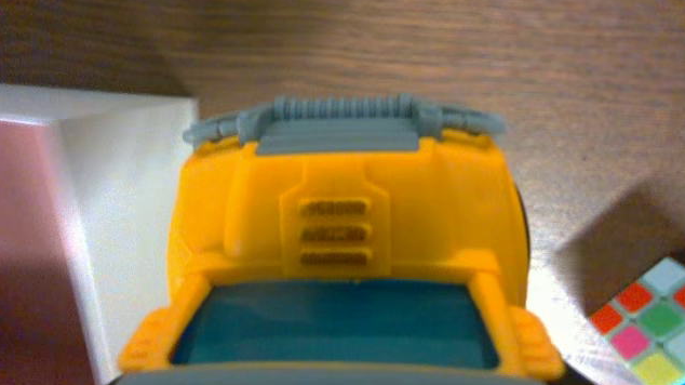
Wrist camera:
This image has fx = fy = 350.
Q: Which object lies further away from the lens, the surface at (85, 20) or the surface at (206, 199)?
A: Probably the surface at (85, 20).
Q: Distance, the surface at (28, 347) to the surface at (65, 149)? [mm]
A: About 249 millimetres, straight-line.
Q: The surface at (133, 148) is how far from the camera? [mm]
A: The camera is 141 millimetres from the surface at (133, 148).
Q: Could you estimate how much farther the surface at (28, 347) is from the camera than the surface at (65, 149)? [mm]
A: About 152 millimetres.
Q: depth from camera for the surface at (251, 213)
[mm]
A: The depth is 69 millimetres.
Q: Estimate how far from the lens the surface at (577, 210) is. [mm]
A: 192 millimetres, roughly.
